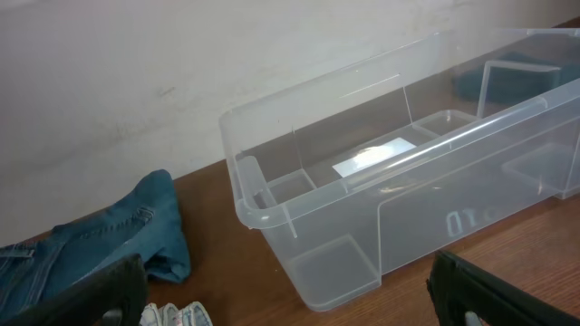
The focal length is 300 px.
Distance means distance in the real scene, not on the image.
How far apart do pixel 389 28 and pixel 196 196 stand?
0.525 metres

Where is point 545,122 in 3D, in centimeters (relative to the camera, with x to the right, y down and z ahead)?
(22.6, -3.7, 25.9)

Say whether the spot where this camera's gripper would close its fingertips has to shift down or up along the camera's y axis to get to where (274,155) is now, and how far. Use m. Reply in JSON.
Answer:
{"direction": "up", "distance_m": 0.047}

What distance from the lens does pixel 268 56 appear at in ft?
1.888

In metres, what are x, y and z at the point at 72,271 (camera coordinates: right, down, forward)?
(-0.277, 0.136, 0.368)

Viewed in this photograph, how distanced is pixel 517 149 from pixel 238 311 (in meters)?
0.307

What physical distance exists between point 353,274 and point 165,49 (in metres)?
0.483

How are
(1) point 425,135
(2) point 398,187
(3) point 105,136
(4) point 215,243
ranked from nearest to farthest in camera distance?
(2) point 398,187 < (4) point 215,243 < (1) point 425,135 < (3) point 105,136

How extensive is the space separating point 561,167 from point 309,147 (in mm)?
308

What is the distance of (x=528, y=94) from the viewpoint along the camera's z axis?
1.177 feet

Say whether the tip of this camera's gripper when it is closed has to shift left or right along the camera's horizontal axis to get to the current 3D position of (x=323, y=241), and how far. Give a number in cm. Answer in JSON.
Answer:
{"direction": "right", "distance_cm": 2.6}

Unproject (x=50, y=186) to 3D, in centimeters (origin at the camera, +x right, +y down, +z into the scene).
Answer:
(-45.8, 4.4, 55.3)

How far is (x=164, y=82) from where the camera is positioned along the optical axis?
0.539 m

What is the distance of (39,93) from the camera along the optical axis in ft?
1.606

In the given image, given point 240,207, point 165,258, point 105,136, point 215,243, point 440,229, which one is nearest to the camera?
point 240,207

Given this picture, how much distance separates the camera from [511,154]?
266 mm

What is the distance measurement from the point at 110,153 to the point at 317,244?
0.499 meters

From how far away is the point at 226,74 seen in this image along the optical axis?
56.5 centimetres

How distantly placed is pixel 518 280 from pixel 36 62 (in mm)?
696

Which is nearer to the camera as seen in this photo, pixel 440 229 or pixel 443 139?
pixel 443 139

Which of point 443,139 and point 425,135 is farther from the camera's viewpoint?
point 425,135

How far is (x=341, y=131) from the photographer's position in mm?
488

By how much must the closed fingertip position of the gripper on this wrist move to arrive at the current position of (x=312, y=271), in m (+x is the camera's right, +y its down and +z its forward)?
(0.019, 0.060, 0.160)

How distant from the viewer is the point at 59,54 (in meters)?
0.477

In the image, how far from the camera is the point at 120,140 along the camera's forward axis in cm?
55.6

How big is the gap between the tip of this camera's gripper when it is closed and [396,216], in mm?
182
